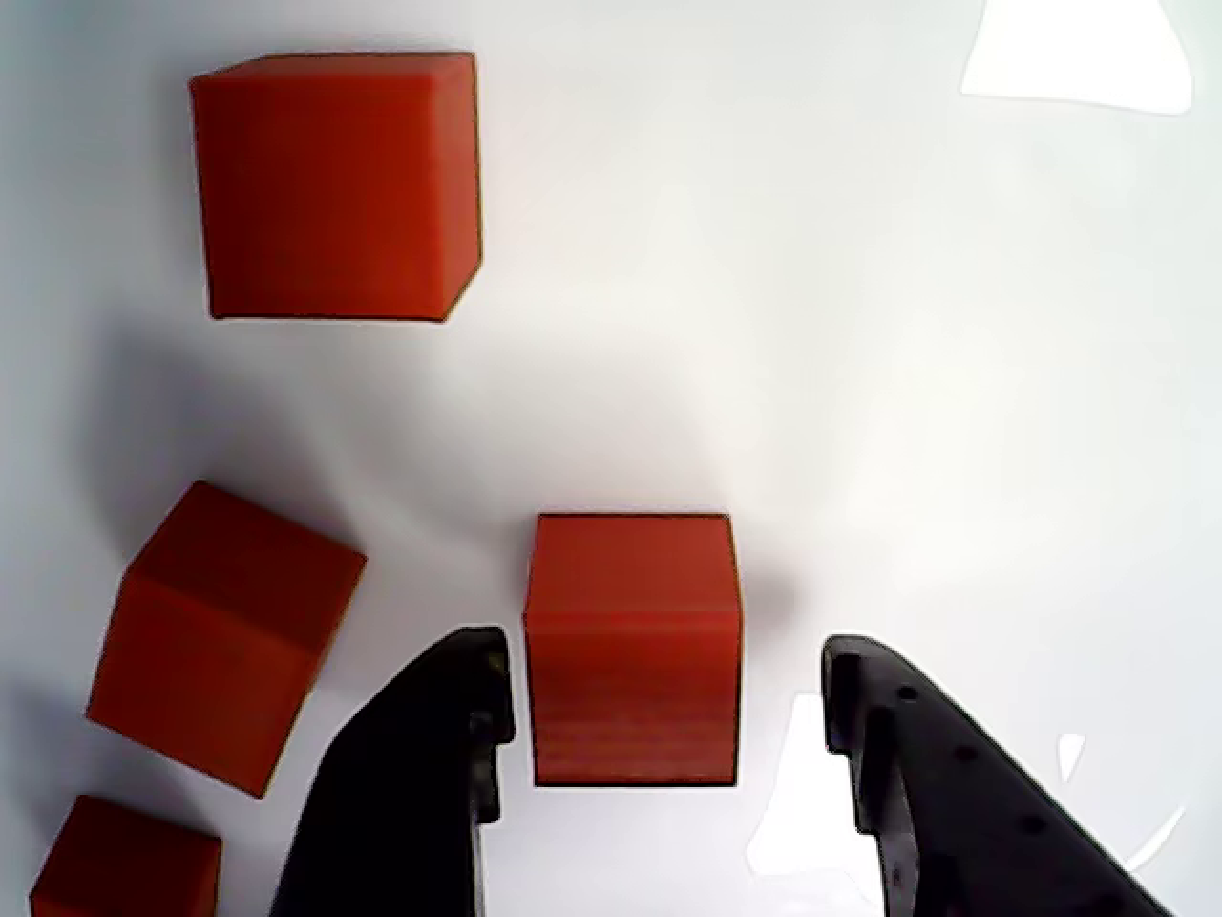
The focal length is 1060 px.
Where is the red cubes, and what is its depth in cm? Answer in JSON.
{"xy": [632, 646], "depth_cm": 9.1}
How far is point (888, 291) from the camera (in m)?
0.098
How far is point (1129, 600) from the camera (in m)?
0.113
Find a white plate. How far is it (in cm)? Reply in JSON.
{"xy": [896, 289], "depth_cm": 9.8}
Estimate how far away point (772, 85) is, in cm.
9.1
